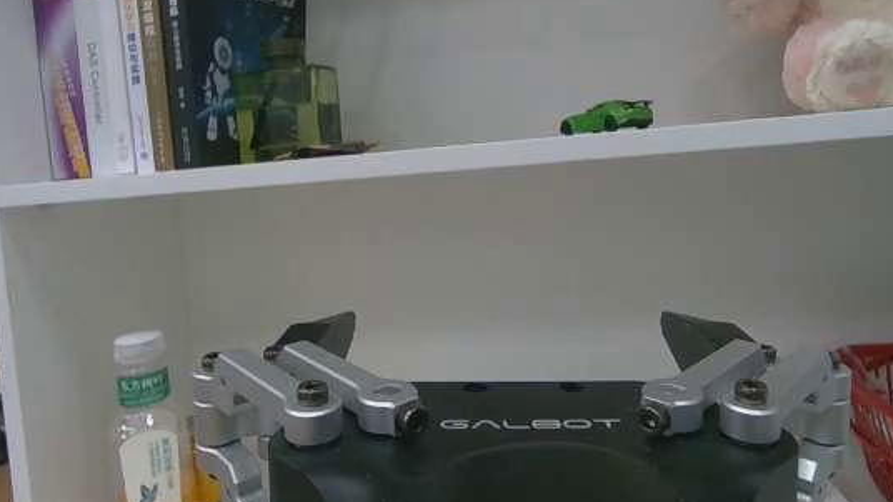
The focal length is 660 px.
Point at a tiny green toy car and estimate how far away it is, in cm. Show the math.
Position in the image: (612, 115)
Opposite edges: (564, 119), (652, 112)
Size in the image = √((652 - 564)² + (119 - 112)²) = 88 px
Actual size ≈ 7.3 cm
Depth = focal length · actual size / size in the image = 660 · 7.3 / 88 = 54.8 cm
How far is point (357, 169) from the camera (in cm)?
49.1
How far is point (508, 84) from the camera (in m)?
0.705
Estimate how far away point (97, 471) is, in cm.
63.3
